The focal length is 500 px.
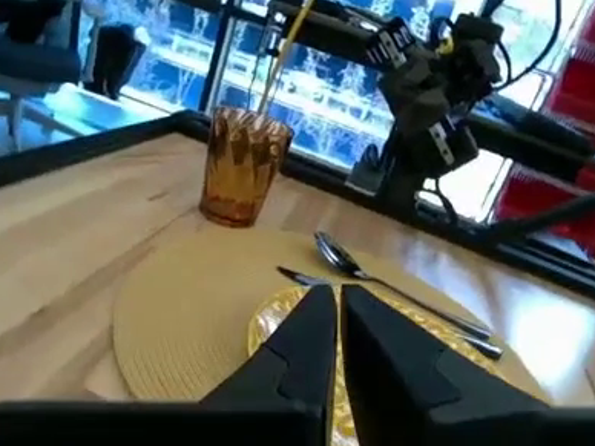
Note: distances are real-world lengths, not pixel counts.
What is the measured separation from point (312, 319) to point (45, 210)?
402 millimetres

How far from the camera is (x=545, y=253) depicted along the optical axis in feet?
2.34

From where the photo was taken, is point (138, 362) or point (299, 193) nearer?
point (138, 362)

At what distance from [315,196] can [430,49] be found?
0.23 metres

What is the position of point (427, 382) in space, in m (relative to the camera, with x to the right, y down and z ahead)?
(0.017, 0.020, 0.063)

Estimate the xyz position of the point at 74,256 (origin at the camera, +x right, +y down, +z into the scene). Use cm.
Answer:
(-17.1, 2.6, 37.6)

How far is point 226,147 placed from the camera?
0.49 metres

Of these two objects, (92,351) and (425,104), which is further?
(425,104)

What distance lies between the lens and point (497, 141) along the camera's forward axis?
0.88 m

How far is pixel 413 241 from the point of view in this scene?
2.081 ft

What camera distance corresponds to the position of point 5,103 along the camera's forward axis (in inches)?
74.06

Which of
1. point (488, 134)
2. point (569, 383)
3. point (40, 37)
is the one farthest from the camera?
point (40, 37)

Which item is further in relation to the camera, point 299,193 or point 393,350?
point 299,193

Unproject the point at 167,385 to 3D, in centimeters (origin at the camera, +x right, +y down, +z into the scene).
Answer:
(-7.8, 9.8, 29.6)

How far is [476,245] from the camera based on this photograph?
68.0 centimetres

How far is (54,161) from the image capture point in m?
0.50

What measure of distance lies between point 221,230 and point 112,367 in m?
0.22

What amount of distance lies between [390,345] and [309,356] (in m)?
0.01

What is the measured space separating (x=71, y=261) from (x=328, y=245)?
23.9 cm

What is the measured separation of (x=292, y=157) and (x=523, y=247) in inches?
13.84

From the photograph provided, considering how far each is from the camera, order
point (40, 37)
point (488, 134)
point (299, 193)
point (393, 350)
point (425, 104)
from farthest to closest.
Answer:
point (40, 37), point (488, 134), point (299, 193), point (425, 104), point (393, 350)

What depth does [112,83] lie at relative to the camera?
240.8 centimetres

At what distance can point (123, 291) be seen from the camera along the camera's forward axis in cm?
35.8
